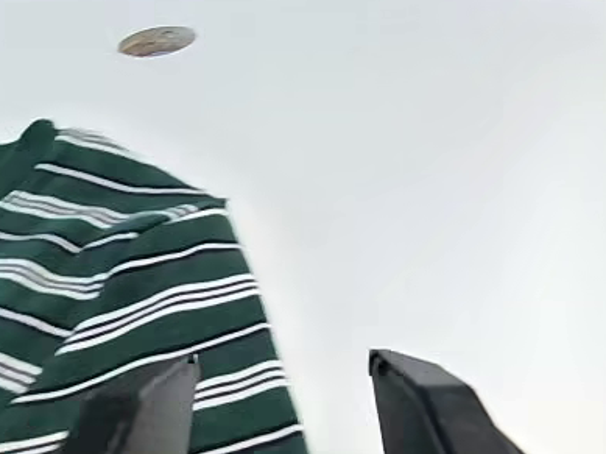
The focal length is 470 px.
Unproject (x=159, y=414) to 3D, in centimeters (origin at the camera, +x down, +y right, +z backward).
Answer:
(3.2, -2.4, -7.6)

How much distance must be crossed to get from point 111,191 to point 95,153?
0.034 meters

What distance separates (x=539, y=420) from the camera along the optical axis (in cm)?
14.2

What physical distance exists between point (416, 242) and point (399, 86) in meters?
0.132

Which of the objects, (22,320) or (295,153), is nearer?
(22,320)

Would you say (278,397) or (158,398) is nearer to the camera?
(158,398)

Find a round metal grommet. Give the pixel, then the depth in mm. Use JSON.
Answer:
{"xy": [156, 42], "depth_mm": 358}

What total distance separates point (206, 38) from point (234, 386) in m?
0.279

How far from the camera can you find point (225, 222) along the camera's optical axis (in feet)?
0.668

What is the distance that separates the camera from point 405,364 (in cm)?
8.6

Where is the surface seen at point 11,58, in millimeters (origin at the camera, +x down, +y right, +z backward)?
(-116, -204, -356)

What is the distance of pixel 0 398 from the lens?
0.151 m

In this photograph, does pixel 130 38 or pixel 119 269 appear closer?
pixel 119 269

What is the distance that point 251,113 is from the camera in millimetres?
282

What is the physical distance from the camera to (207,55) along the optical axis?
13.33 inches

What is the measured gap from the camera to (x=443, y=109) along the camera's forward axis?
0.279 m

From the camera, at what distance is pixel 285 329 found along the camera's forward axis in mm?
169

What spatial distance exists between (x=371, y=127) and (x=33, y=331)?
191 mm
